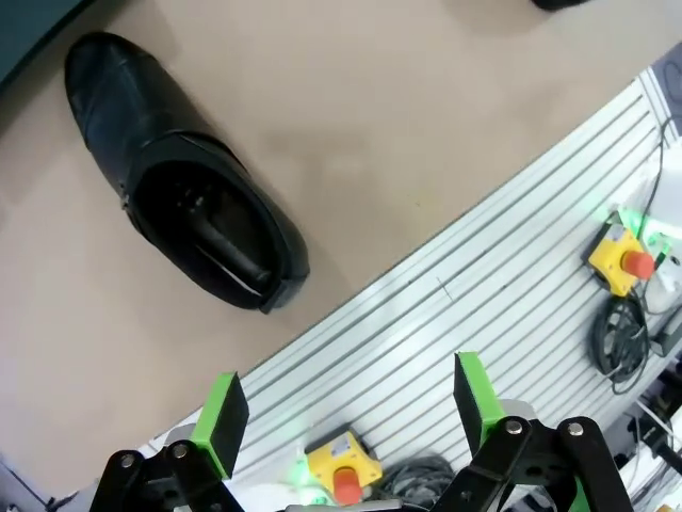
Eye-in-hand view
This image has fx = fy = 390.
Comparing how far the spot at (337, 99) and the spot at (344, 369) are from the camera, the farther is the spot at (344, 369).
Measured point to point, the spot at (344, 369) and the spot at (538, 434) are 41.5 centimeters apart.
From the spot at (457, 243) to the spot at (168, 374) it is 36.1 centimeters.
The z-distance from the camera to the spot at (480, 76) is 29.5 centimeters.
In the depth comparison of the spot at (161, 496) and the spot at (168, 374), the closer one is the spot at (161, 496).
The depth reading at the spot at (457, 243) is 47.1 centimeters.
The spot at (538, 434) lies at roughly 9.2 centimeters from the camera.
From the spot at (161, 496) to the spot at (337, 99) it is 28.1 centimeters.
